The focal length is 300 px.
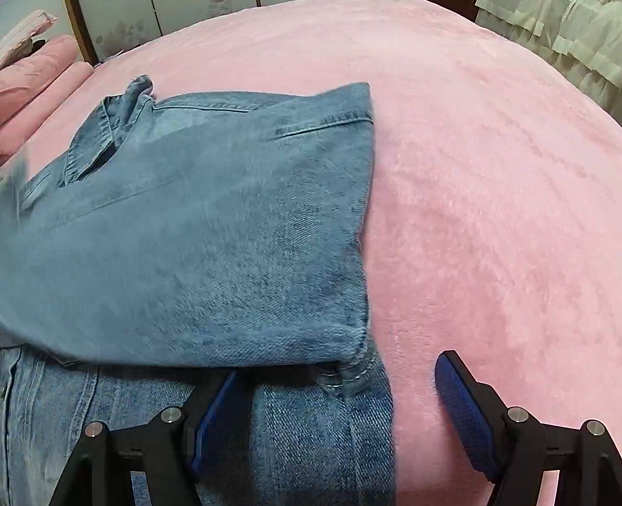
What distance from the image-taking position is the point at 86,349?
0.121m

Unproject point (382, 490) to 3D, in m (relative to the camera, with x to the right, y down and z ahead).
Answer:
(0.025, 0.088, 0.082)

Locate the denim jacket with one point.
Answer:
(186, 238)

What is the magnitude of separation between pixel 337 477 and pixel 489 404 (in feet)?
0.200

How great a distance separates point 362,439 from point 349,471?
0.014m

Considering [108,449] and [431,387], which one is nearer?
[108,449]

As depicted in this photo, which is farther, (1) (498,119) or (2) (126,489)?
(1) (498,119)

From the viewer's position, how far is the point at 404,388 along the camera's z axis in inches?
4.15

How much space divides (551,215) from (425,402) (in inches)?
4.63

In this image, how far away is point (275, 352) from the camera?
0.104 m

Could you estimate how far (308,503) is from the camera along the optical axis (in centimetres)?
8.2

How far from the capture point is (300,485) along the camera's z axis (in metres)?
0.086

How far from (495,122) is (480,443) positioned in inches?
7.55

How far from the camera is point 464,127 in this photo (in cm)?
16.1

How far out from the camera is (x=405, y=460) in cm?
8.9

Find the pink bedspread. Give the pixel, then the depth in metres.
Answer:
[523, 190], 0.131 metres

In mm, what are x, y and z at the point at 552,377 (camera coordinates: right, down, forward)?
(102, 51, 86)

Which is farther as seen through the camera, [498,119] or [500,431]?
[498,119]

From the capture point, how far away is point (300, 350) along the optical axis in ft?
0.340
